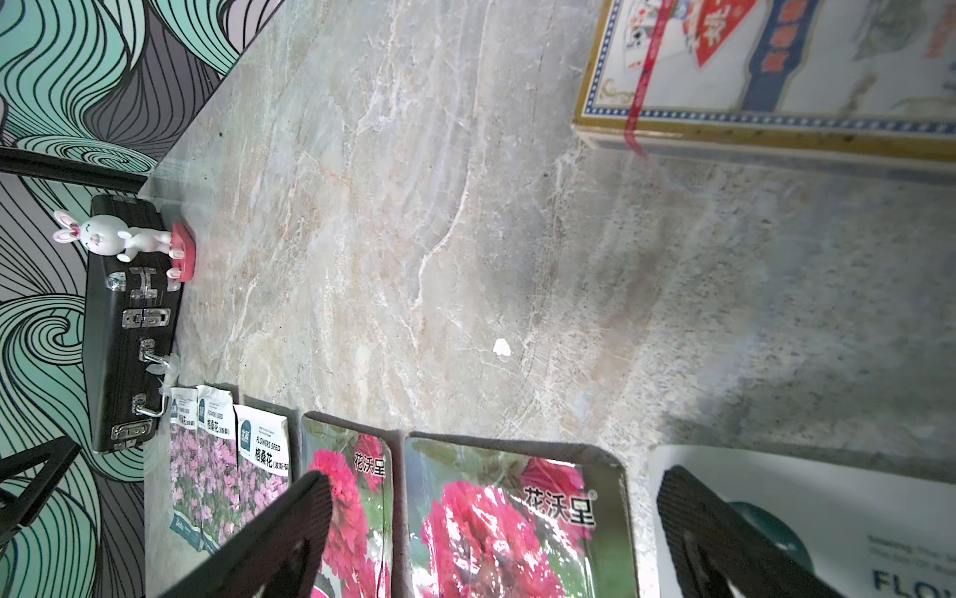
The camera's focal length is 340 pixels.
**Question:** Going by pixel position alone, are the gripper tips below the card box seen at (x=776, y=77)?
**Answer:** yes

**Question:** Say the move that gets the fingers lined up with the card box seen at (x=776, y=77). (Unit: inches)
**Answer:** right: 2.8; up: 3.8

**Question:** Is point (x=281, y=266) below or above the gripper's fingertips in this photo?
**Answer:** above

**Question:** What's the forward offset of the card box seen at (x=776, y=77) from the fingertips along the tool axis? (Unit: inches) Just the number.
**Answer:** 1.3

